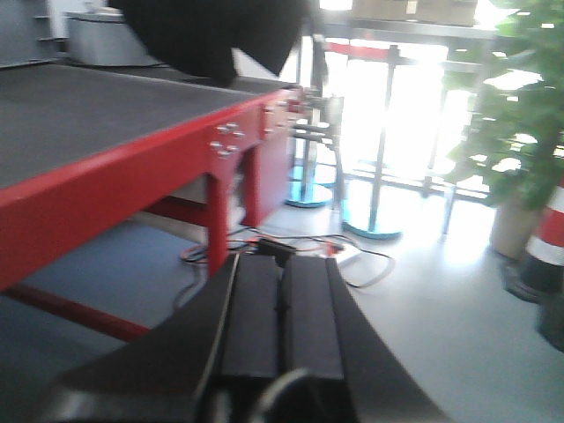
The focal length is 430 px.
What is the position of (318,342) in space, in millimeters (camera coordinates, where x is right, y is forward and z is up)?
(9, 85, -30)

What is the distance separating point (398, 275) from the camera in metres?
1.805

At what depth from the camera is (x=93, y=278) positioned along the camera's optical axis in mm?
1695

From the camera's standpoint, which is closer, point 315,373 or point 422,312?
point 315,373

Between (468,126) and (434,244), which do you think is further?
(434,244)

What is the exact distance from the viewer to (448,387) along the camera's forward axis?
126.1cm

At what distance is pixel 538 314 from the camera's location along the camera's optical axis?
1.604 meters

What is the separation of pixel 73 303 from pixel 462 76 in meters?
1.654

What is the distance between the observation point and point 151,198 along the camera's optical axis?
26.28 inches

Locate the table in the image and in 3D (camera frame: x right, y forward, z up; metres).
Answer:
(132,159), at (-0.195, 0.616, 0.043)

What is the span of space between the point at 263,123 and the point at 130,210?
372 mm

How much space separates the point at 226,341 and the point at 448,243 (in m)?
2.175

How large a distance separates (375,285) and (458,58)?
3.173 ft

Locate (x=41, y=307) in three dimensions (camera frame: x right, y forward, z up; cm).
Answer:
(-70.3, 135.1, -35.8)

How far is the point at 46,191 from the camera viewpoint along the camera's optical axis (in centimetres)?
47.8

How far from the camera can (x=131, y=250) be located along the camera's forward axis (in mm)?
1901

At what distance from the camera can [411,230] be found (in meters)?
2.190

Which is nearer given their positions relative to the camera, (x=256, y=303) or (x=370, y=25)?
(x=256, y=303)
